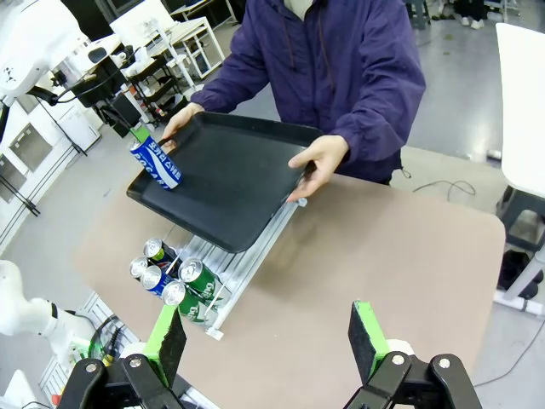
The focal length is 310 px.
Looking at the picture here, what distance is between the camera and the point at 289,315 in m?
0.59

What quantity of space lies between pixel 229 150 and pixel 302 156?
9.23 inches

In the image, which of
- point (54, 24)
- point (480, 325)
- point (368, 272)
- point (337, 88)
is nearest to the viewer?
point (54, 24)

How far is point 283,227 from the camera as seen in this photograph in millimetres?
715

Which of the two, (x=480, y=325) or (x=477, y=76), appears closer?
(x=480, y=325)

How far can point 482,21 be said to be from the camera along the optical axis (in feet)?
8.37

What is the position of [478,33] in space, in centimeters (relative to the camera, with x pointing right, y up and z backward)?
(230.2, 202.2, -251.3)

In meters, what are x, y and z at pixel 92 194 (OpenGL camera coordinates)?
(-1.820, 0.189, -2.756)

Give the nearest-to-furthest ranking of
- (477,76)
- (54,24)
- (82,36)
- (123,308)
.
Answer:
(54,24) < (82,36) < (123,308) < (477,76)

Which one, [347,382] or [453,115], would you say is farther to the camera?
[453,115]

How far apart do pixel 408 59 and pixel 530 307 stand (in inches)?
50.94

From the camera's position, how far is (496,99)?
1.88 m

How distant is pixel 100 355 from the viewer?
80.4 centimetres

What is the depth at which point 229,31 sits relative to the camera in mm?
4251

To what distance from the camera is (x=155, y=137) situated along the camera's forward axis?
2.88 m

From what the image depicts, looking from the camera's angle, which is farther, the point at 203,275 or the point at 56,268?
the point at 56,268

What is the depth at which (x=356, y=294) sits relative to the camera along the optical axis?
0.57 m

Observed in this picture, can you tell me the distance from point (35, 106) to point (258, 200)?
12.582 feet

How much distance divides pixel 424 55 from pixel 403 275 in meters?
2.78

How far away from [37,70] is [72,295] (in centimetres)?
226.1

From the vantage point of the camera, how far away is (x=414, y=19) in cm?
280.0

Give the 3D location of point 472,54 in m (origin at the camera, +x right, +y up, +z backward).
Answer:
(1.932, 1.541, -2.293)

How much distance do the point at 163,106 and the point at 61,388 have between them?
287.4cm
